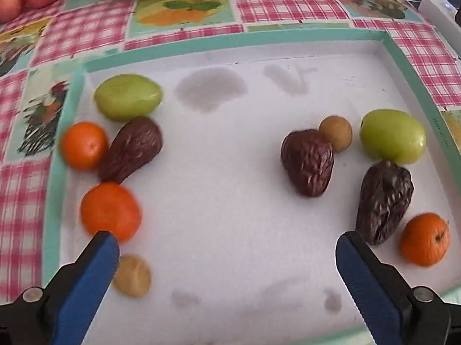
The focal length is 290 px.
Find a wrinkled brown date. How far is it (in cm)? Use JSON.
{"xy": [133, 149], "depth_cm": 18.2}
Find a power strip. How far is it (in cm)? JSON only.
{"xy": [455, 28], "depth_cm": 25.7}
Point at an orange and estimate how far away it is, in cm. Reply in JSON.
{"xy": [425, 238], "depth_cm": 14.2}
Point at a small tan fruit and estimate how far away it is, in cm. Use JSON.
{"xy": [133, 276], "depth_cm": 14.8}
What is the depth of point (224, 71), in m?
0.245
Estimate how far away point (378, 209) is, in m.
0.156
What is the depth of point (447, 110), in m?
0.222
